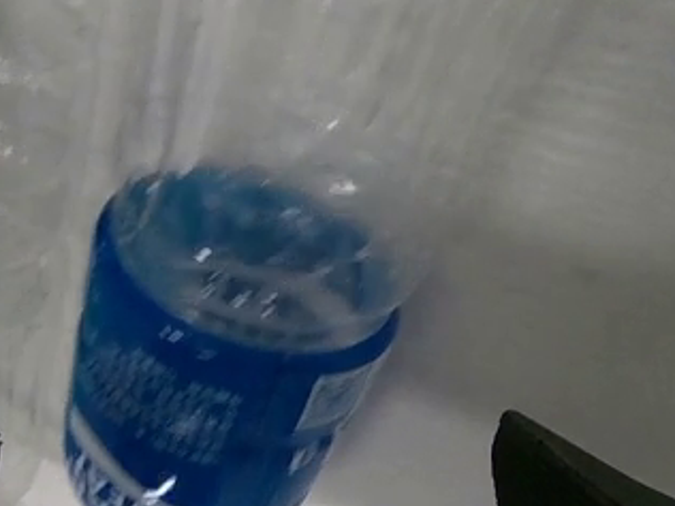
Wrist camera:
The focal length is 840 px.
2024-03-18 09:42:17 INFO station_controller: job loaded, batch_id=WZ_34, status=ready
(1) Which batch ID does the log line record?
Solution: WZ_34
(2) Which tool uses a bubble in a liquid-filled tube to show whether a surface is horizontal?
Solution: A spirit level
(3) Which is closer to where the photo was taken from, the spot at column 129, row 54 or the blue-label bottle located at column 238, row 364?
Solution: the blue-label bottle located at column 238, row 364
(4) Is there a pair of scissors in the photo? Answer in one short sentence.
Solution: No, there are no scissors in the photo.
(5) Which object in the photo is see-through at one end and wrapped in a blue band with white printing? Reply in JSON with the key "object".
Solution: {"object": "plastic bottle"}
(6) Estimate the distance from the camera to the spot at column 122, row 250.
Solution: approximately 0.161 m
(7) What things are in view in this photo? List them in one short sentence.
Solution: A clear plastic bottle with a blue label, a pale surface and a dark gripper tip at the lower right are in view.
